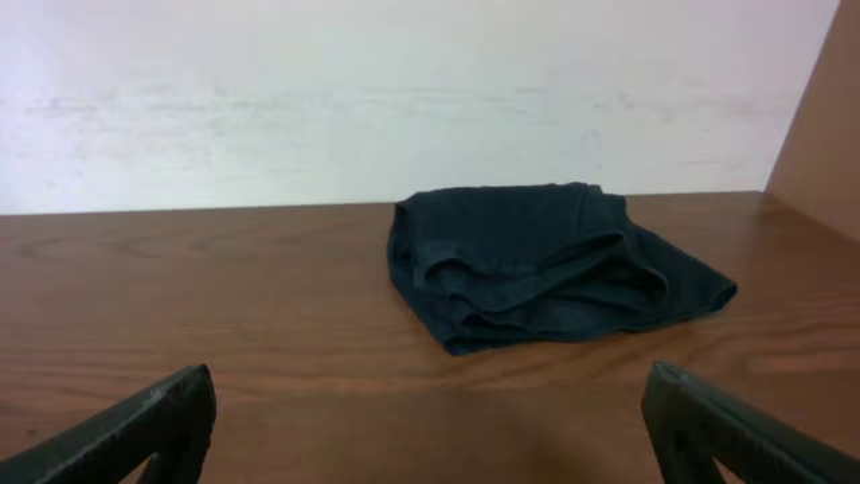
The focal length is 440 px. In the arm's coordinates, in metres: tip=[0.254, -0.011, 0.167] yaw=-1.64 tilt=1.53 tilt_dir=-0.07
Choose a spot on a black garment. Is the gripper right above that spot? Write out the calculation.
Black garment: pixel (527, 264)
Spot straight below the gripper: below the picture
Offset right in the picture ≈ 0.086 m
Offset up in the picture ≈ 0.287 m
Picture right, in the arm's axes = (cos(yaw), sin(yaw)) = (cos(-1.64), sin(-1.64)) = (-0.069, -0.998)
Picture up, in the arm's axes = (-sin(yaw), cos(yaw)) = (0.998, -0.069)
Move = offset right * picture right + offset up * picture up = 0.086 * (-0.069, -0.998) + 0.287 * (0.998, -0.069) = (0.280, -0.106) m
Target = tip + move = (0.254, -0.011) + (0.280, -0.106) = (0.534, -0.117) m
Length of the move = sqrt(0.280^2 + (-0.106)^2) = 0.299 m
Lined up (within 0.02 m)? 0.299 >= 0.02, so no
